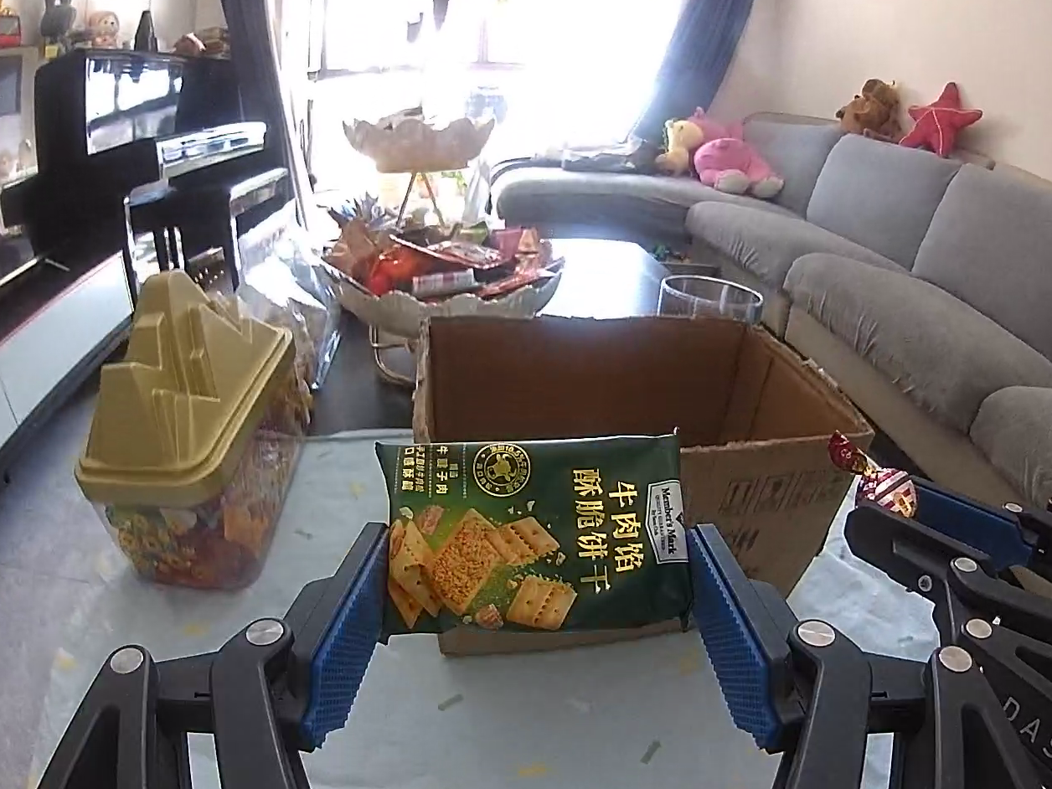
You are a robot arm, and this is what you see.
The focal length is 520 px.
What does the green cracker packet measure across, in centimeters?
4.5 cm

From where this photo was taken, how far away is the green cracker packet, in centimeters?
11.5 cm

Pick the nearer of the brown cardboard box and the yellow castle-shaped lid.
The yellow castle-shaped lid

